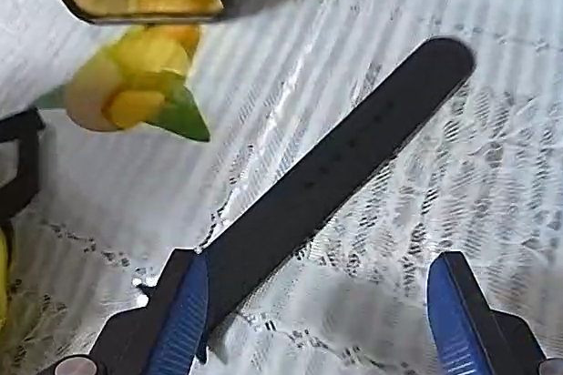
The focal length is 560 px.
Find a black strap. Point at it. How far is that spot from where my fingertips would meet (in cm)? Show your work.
Where the fingertips would meet: pixel (323, 275), depth ≈ 12.9 cm
Black strap: pixel (399, 107), depth ≈ 18.4 cm
Ahead = object depth − fingertip depth = 18.4 − 12.9 = 5.5 cm
Right of the fingertips ≈ 2.6 cm
Down from the fingertips ≈ -4.1 cm
Distance = √(ahead² + right² + down²) = √(5.5² + 2.6² + (-4.1)²) = 7.3 cm
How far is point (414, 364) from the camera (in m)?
0.14
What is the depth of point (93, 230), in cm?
18.1
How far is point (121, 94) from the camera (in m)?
0.21
